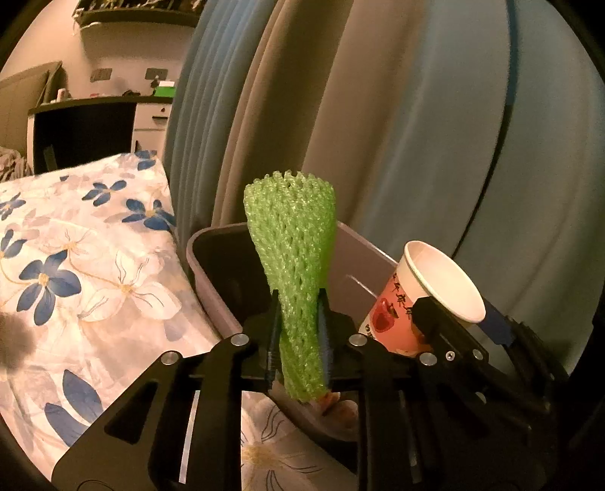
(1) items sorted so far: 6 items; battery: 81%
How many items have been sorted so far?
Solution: 6 items
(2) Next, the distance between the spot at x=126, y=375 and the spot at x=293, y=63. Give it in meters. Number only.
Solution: 0.415
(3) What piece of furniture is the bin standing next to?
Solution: The bin is next to the bed with the floral cover.
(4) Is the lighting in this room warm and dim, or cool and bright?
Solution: Warm and fairly dim
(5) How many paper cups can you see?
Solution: There is one paper cup.
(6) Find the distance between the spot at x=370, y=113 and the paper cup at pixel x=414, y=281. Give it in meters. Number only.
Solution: 0.256
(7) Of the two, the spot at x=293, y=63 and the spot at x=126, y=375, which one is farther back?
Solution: spot at x=293, y=63
